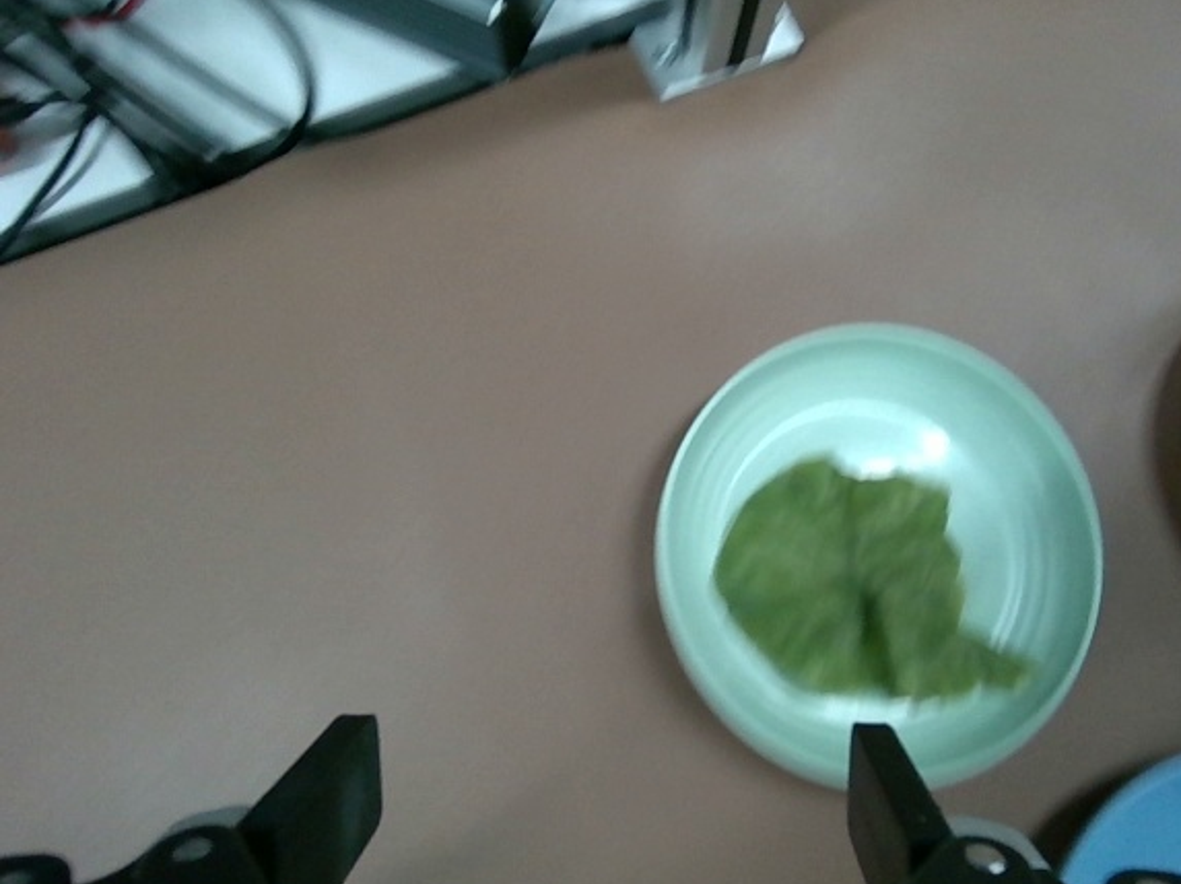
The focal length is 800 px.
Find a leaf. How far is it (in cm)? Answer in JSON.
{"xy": [835, 567], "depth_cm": 35.4}
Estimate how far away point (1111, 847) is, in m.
0.34
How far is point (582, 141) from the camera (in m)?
0.40
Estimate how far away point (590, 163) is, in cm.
39.4
